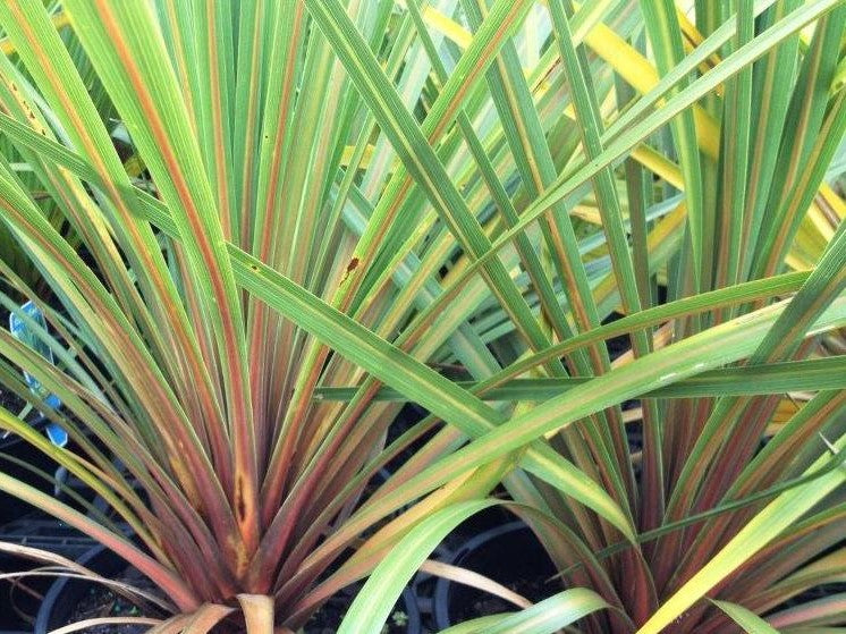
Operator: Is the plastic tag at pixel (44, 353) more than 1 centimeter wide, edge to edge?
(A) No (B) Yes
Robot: (B)
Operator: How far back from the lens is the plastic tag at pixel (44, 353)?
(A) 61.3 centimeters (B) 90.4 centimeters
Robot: (B)
